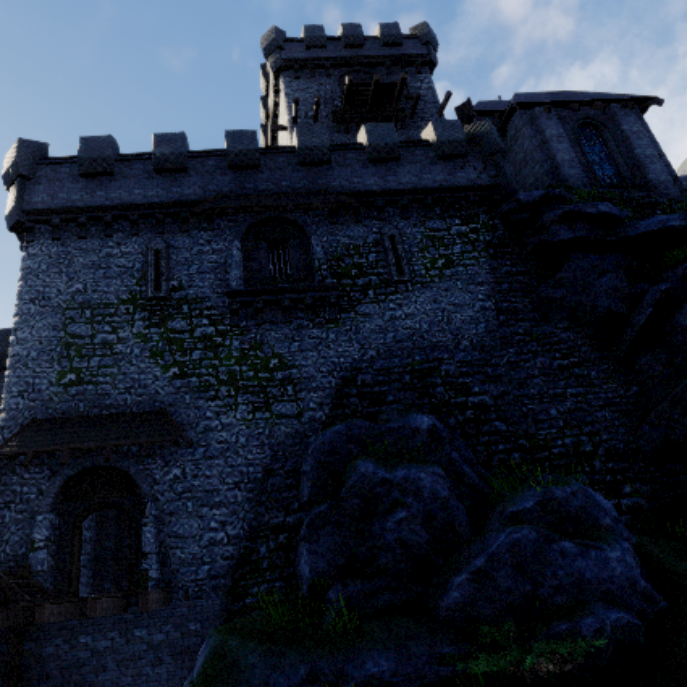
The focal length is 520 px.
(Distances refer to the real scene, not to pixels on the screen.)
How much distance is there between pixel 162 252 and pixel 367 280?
8.01 meters

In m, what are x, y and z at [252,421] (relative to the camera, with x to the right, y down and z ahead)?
(-3.09, 2.58, 17.14)

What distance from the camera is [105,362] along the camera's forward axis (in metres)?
17.2

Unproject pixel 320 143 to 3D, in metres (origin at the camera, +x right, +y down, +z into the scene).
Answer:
(-1.04, -8.48, 21.72)

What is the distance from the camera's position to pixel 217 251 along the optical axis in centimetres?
1978

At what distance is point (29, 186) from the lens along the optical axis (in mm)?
19364

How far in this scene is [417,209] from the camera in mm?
22063

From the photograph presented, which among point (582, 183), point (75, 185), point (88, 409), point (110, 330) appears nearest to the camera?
point (88, 409)

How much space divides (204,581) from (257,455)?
4.00 meters

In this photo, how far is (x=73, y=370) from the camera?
55.4 feet

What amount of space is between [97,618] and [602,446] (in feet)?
52.7

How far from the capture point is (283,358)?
18285 millimetres

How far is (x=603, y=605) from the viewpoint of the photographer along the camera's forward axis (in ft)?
35.5

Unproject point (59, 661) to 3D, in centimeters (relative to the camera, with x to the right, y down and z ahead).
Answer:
(-774, 864, 1335)

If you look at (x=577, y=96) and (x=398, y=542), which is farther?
(x=577, y=96)

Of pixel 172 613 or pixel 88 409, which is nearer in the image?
pixel 172 613

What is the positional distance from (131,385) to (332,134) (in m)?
20.8

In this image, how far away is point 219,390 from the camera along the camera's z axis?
17413 mm

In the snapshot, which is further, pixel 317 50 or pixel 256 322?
pixel 317 50

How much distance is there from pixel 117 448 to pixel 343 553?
26.9ft

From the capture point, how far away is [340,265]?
66.6ft

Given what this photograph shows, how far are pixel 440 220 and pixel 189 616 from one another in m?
17.1

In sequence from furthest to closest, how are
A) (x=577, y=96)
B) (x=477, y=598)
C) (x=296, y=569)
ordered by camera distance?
(x=577, y=96) > (x=296, y=569) > (x=477, y=598)
